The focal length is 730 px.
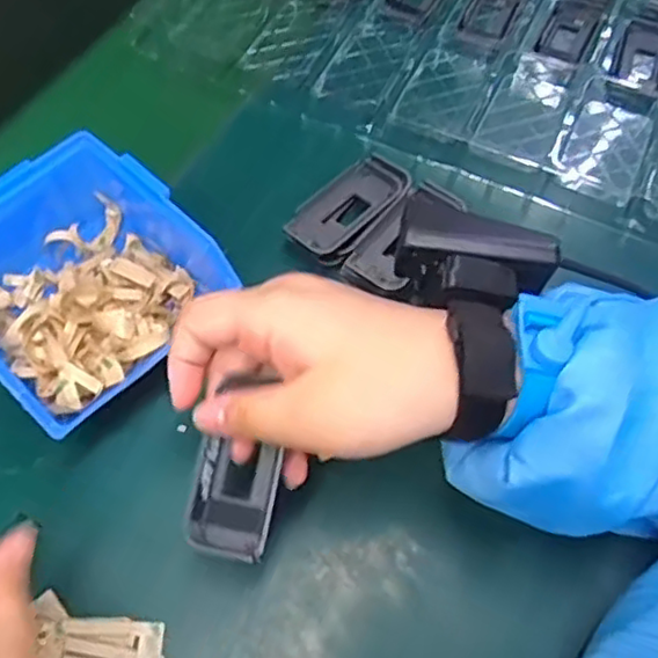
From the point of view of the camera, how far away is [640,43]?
52.9cm

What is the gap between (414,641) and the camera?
1.154ft

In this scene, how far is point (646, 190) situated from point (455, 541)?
0.249 m

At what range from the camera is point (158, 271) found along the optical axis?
42.2cm

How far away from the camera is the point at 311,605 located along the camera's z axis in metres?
0.358

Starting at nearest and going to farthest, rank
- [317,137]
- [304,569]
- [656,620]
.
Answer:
[656,620], [304,569], [317,137]

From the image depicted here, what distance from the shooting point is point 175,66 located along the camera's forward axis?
0.520m

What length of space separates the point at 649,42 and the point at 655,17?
21 mm

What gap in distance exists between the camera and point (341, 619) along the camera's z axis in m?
0.355

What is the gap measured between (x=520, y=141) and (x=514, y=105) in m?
0.036

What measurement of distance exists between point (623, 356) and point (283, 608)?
196 mm

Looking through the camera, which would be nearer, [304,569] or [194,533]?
[194,533]

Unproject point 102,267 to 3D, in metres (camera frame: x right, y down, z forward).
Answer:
(-0.132, -0.038, 0.426)

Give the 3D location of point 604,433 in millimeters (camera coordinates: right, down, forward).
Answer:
(106, 39, 285)

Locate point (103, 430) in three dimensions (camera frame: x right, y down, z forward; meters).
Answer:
(-0.120, 0.053, 0.393)

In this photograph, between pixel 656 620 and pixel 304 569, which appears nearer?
pixel 656 620

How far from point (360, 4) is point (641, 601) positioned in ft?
1.406

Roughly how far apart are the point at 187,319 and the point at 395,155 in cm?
22.7

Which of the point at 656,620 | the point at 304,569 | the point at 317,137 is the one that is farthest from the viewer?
the point at 317,137

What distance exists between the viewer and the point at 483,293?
0.310 meters

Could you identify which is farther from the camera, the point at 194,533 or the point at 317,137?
the point at 317,137

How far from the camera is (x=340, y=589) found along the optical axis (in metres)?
0.361

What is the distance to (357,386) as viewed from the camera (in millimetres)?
289
